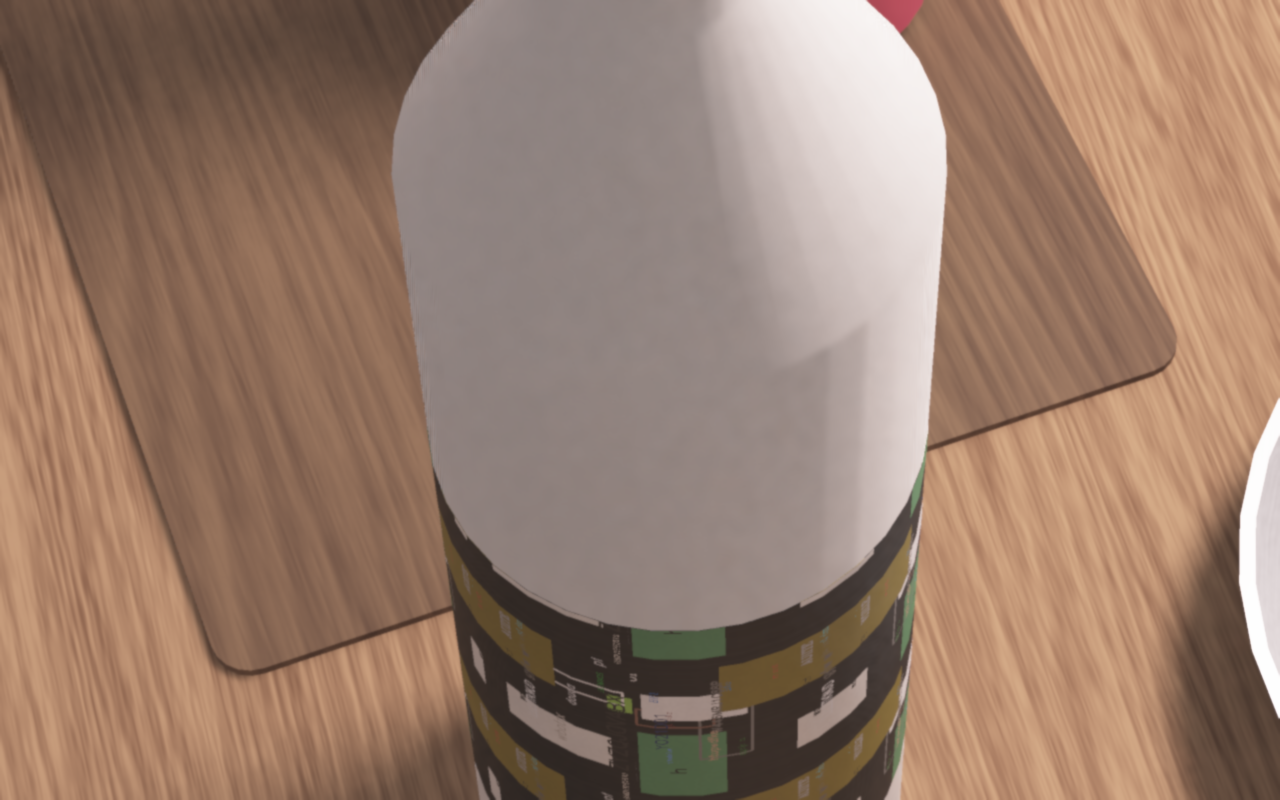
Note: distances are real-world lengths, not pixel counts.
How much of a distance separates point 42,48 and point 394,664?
0.619 feet

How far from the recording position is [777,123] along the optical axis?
55.8 cm

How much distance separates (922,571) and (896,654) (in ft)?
0.407

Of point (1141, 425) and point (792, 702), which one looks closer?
point (792, 702)

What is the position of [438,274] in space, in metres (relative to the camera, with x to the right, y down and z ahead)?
(-0.031, -0.019, 0.585)

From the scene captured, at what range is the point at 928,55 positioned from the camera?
0.894m

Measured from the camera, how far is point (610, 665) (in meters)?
0.655

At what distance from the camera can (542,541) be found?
627mm

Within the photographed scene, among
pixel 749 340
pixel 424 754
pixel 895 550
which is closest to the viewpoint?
pixel 749 340

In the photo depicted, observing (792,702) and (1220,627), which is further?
(1220,627)

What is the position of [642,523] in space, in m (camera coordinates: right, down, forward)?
(0.000, 0.020, 0.610)

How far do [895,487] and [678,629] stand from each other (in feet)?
0.144

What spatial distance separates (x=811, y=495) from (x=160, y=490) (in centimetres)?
25.9

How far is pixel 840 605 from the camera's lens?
2.145 ft

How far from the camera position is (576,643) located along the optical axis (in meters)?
0.652

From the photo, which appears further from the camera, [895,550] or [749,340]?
[895,550]

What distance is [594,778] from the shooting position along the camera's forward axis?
2.283 feet

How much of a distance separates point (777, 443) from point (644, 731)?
3.81 inches

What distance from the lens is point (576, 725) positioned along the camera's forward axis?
680 millimetres

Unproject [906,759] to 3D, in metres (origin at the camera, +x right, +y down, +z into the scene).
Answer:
(0.056, 0.076, 0.799)

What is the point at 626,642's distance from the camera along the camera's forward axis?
646 millimetres

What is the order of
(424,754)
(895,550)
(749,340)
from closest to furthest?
(749,340), (895,550), (424,754)

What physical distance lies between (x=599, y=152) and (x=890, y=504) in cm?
11.3
